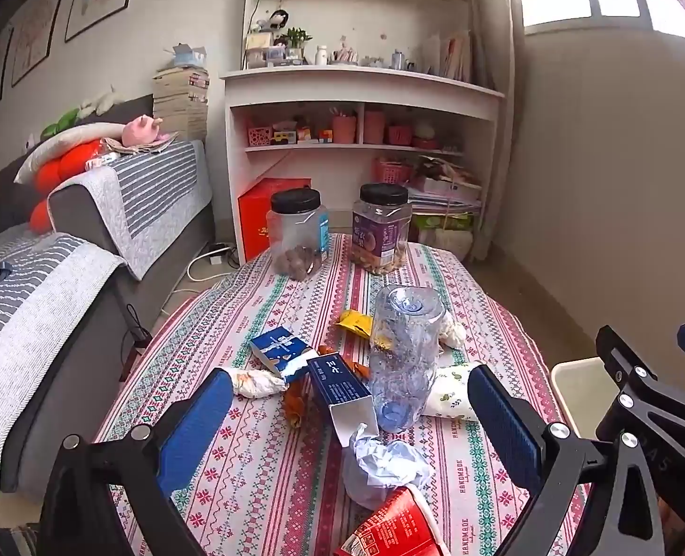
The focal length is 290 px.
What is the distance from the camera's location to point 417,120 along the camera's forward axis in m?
1.098

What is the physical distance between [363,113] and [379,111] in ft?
0.302

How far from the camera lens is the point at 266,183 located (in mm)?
1161

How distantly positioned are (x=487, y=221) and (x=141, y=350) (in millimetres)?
1297

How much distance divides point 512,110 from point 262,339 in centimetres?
109.6

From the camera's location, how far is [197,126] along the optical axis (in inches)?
38.53

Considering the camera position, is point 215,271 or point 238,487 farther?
point 215,271

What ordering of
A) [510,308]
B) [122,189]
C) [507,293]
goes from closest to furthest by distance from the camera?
[122,189] < [510,308] < [507,293]

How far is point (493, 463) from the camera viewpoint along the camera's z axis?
0.779 feet

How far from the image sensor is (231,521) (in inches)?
7.29

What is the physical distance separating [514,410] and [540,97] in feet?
3.845

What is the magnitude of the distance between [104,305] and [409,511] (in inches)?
28.57

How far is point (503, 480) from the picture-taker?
0.216 m

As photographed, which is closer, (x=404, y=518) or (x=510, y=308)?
(x=404, y=518)

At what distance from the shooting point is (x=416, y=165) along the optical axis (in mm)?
1094

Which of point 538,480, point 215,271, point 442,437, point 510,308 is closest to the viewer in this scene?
point 538,480

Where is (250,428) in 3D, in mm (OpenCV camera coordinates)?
(-105, 169, 285)

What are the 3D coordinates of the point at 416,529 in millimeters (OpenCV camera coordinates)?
(56, 196, 157)

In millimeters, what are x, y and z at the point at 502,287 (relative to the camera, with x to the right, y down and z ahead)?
(621, 33, 1003)

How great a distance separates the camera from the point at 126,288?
23.84 inches

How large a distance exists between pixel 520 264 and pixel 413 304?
101.8 cm

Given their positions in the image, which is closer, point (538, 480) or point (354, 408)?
point (538, 480)

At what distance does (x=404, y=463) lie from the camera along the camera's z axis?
19.9cm
